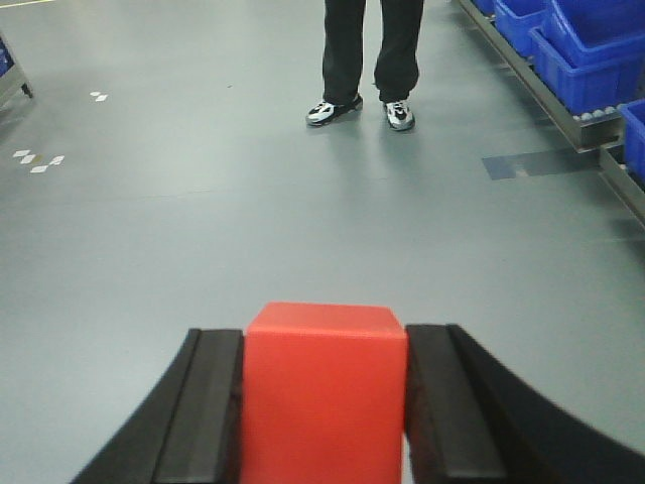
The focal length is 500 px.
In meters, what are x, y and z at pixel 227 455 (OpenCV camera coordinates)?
(-0.016, 0.040, 0.088)

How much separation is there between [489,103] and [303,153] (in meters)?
0.807

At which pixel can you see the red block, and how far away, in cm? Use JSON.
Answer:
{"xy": [323, 403], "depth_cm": 10.9}

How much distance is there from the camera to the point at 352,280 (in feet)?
4.717

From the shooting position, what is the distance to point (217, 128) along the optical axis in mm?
2208

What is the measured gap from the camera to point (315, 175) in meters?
1.852

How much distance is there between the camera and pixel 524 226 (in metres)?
1.511

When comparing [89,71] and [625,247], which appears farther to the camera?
[89,71]

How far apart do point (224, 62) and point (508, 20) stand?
1508mm

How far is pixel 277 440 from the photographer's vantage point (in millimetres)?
108

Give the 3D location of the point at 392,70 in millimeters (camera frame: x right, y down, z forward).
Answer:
(284, -604, 1951)

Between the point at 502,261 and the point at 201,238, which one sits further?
the point at 201,238

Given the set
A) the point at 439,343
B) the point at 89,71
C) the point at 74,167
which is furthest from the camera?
the point at 89,71

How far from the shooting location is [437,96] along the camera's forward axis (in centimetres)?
219.2

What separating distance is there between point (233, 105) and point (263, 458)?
2364 millimetres

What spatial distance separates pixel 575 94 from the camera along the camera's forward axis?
148.1 centimetres

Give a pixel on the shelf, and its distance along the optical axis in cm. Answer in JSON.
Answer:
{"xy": [564, 119], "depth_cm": 156.1}

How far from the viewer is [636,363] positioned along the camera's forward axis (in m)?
1.130

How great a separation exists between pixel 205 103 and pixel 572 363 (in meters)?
1.916
